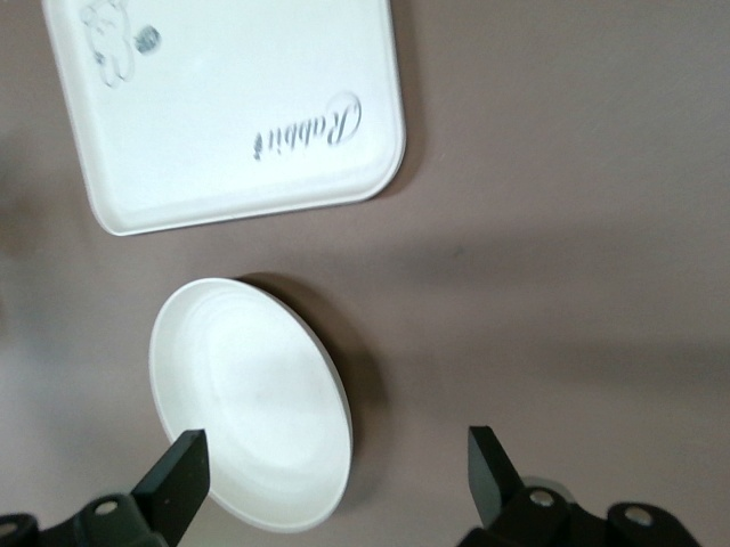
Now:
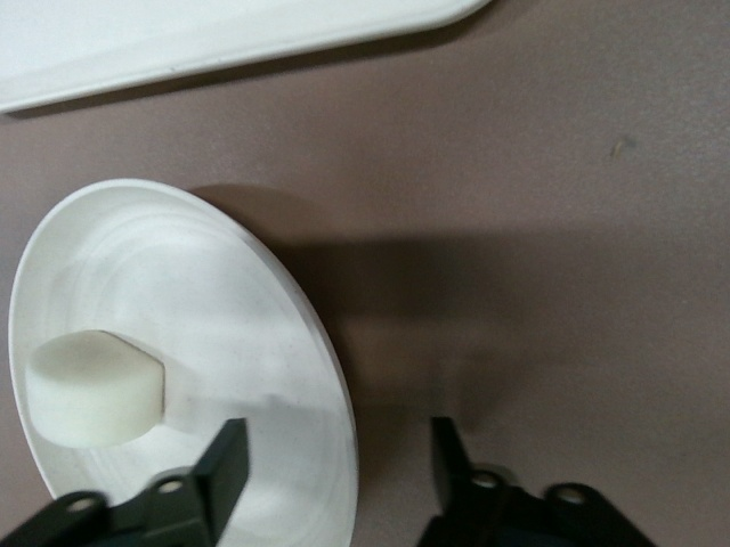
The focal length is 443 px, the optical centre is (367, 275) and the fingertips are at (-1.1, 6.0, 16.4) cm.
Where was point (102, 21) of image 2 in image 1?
[189, 184]
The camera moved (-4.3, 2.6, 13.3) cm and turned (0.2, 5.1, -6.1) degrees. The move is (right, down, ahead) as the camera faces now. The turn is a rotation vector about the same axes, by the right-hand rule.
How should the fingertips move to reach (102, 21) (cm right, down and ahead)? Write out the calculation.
Same point in image 1: (189, 184)
Lens distortion: small
Without the rotation = (189, 184) rotated by (-0.2, -5.1, 6.1) degrees = (153, 161)
Shift in y = 161 - 21 = 140 px
Pixels from centre = 161 - 275 = -114 px
Depth = (focal length * move down - pixels from centre * move ahead) / shift = (443 * 2.6 - (-114) * 13.3) / 140 = (1151.8 - (-1516.2)) / 140 = 2668 / 140 = 19.1 cm
Right of the camera ≈ -11.6 cm
Down from the camera ≈ -11.1 cm
Offset = (right, down, depth) - fingertips = (-11.6, -11.1, 19.1) - (-1.1, 6.0, 16.4) = (-10.5, -17.1, 2.7) cm
Would the fingertips close on that exact spot? no
